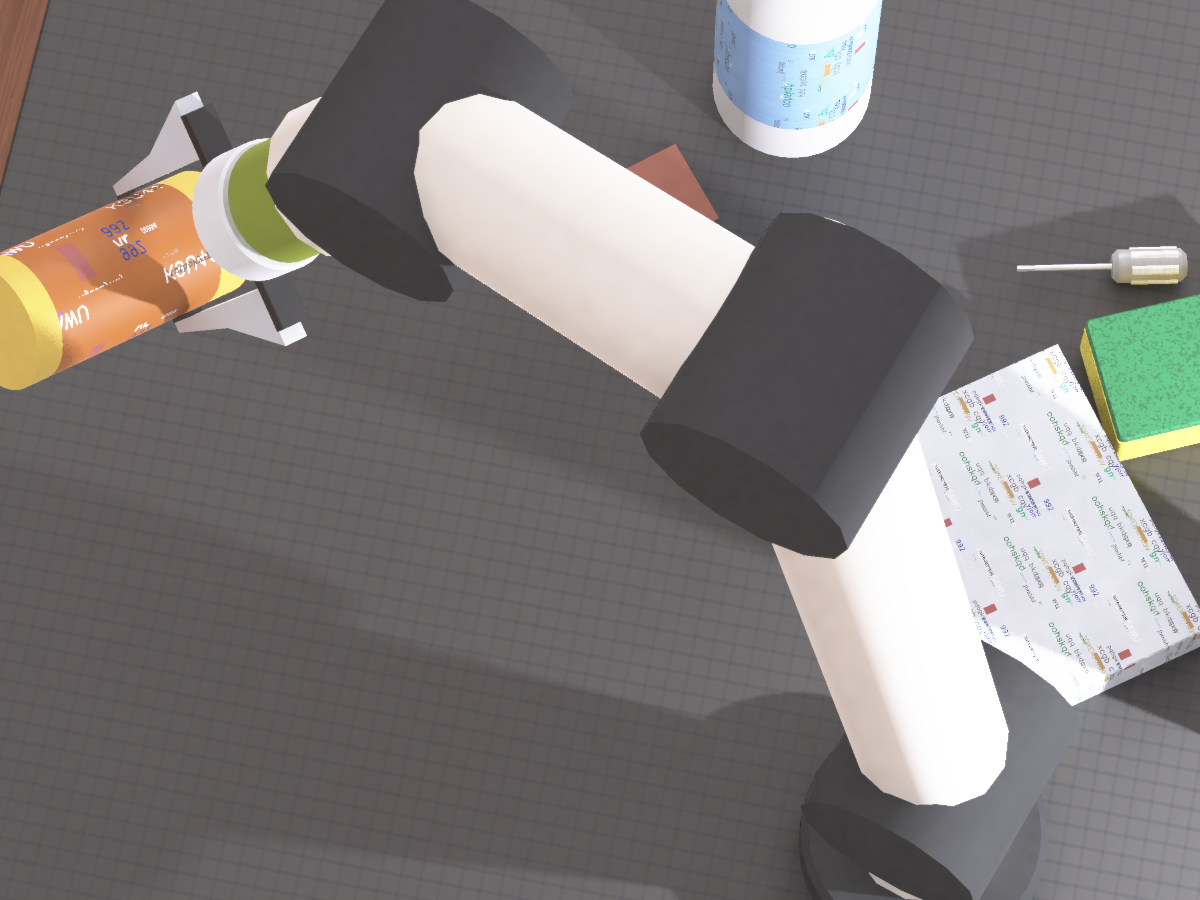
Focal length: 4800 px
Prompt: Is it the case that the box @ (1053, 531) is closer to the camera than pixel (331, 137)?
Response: Nope.

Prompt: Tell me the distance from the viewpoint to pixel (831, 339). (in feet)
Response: 6.4

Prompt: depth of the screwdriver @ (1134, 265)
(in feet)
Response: 8.6

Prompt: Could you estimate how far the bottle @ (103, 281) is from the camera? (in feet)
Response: 7.5

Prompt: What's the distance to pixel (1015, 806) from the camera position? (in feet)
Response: 7.7

